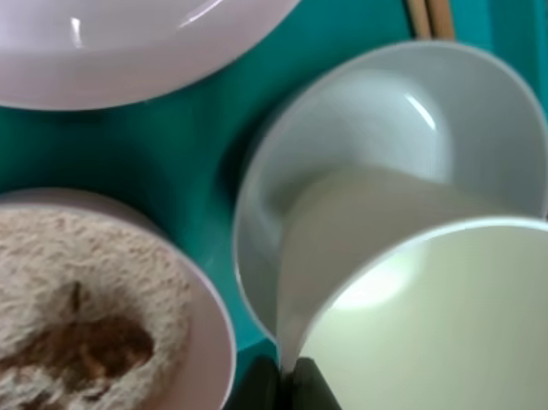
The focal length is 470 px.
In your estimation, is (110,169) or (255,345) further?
(255,345)

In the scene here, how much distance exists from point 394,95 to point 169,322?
12.7 centimetres

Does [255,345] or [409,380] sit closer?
[409,380]

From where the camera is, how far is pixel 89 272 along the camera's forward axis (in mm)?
170

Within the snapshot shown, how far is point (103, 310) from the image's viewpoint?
17.5cm

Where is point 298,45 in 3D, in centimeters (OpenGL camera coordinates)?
(0.9, 5.9, -17.1)

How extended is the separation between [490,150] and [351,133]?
5.4 centimetres

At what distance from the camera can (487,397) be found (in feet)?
0.410

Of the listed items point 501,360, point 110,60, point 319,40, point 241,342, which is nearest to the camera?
point 501,360

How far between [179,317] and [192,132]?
0.242 feet

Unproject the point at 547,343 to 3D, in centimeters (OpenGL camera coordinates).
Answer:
(7.0, -3.5, -11.6)

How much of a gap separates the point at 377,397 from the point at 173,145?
4.36 inches

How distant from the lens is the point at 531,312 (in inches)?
4.74

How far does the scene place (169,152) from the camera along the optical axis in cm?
17.3

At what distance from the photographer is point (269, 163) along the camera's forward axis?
18.1 cm

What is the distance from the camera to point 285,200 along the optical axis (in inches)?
7.45

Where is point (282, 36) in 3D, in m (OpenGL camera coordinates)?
(0.003, 0.061, -0.168)

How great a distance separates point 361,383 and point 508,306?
1.94 inches

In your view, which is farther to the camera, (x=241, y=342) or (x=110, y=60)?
(x=241, y=342)

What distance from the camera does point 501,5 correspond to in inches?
7.20

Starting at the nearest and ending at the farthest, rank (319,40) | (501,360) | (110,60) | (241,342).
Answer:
(501,360), (110,60), (319,40), (241,342)

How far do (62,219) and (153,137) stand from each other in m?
0.042

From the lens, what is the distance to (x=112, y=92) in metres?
0.144
